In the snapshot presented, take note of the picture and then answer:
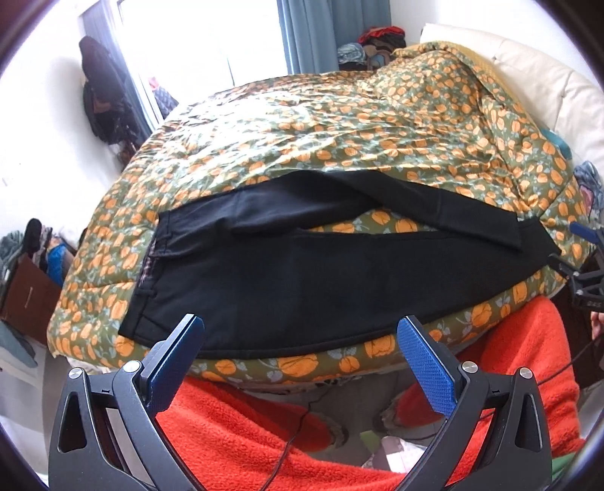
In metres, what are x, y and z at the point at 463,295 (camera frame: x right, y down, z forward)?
(0.266, 0.074, 0.301)

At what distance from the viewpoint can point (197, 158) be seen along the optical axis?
2.335 feet

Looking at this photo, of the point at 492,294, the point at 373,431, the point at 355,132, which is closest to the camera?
the point at 492,294

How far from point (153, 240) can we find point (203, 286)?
225mm

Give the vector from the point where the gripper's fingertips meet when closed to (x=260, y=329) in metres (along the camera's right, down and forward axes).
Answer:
(-0.056, 0.081, 0.191)

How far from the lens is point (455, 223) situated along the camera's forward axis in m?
0.393

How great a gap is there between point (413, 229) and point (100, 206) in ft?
3.372

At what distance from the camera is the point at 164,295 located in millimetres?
368

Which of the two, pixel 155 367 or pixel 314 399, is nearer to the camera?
pixel 155 367

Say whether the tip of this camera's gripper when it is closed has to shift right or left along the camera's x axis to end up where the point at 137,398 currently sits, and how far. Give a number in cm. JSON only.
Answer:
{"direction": "left", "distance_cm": 4.9}

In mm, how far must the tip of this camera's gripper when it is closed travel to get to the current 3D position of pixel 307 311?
209

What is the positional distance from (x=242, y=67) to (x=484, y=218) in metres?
2.713

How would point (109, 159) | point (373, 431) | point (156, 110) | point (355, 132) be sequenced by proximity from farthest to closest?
point (156, 110) > point (109, 159) > point (355, 132) > point (373, 431)

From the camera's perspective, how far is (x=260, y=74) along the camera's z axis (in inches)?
79.48

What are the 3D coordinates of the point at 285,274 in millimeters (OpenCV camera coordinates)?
(-21, 40, 374)

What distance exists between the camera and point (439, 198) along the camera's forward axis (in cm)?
44.8

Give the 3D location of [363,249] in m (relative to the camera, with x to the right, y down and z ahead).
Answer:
(0.112, -0.001, 0.391)

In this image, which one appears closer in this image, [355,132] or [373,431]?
[373,431]

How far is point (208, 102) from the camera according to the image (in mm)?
1267

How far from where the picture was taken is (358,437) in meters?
0.540

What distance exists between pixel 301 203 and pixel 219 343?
31.7 centimetres

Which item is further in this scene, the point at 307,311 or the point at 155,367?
the point at 307,311

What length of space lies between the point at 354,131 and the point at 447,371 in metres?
0.777

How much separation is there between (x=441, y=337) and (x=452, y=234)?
0.205 meters

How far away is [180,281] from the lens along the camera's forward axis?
388 mm

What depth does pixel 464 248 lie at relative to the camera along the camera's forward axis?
1.177ft

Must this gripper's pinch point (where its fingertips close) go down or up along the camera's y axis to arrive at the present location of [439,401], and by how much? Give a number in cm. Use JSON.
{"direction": "down", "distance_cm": 2.0}
